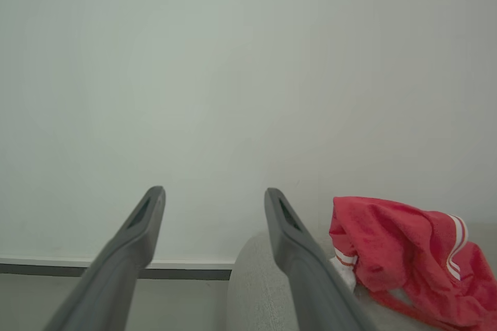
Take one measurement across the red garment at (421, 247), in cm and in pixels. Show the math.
Actual size ≈ 11.5 cm
Edge pixels: (406, 314), (430, 211)
Apparent size = √((430 - 406)² + (314 - 211)²) = 106 px
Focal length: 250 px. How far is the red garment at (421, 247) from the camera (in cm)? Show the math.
Depth = focal length · actual size / apparent size = 250 · 11.5 / 106 = 27.1 cm
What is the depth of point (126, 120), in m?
0.64
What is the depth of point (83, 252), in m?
0.78
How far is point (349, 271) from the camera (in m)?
0.30
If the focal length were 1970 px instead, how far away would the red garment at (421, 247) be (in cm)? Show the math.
Depth = focal length · actual size / apparent size = 1970 · 11.5 / 106 = 213.7 cm
